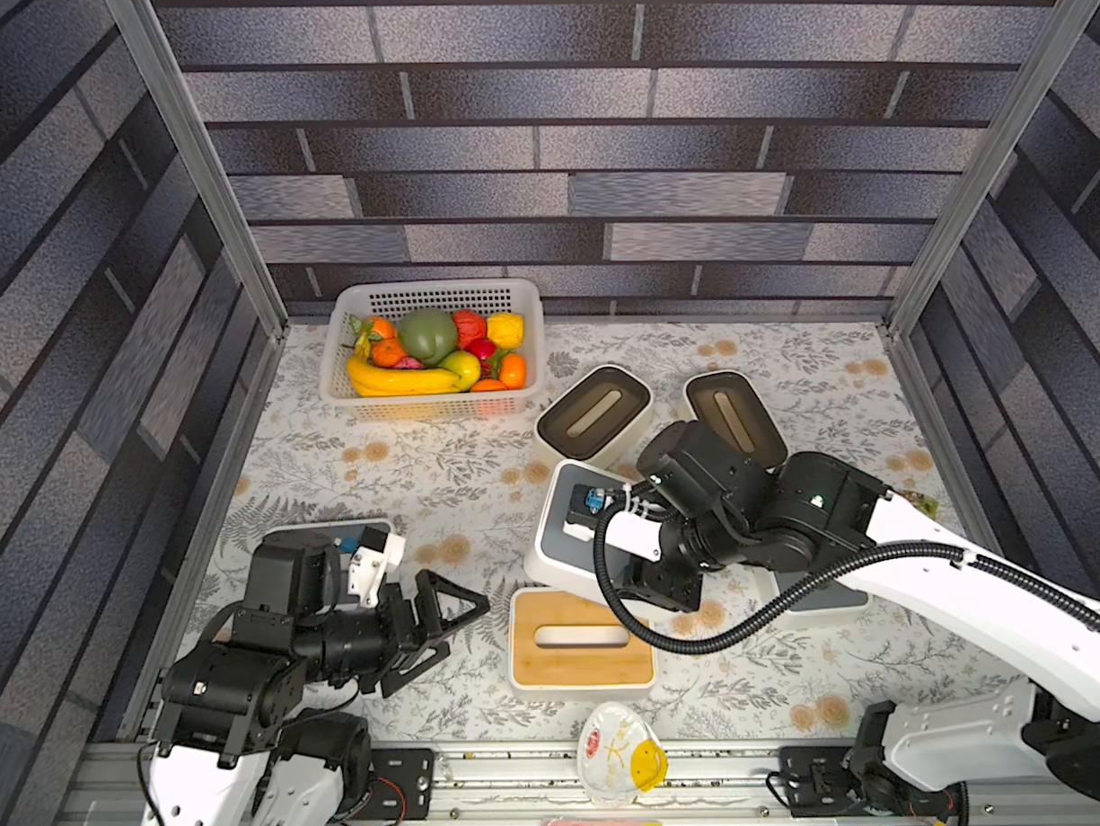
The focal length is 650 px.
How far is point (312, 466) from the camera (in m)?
1.035
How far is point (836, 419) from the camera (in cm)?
109.6
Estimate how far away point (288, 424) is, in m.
1.086
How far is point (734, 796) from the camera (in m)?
0.754
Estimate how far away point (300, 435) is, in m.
1.074
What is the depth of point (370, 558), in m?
0.657
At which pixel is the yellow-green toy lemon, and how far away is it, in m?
(463, 362), 1.061 m
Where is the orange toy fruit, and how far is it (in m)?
(513, 369), 1.085 m
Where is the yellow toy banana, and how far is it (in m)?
(368, 381), 1.020 m
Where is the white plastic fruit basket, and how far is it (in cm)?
(397, 348), 110.0 cm
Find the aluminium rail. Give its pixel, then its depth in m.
(705, 770), 0.781 m
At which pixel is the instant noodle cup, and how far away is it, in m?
(621, 760), 0.691 m
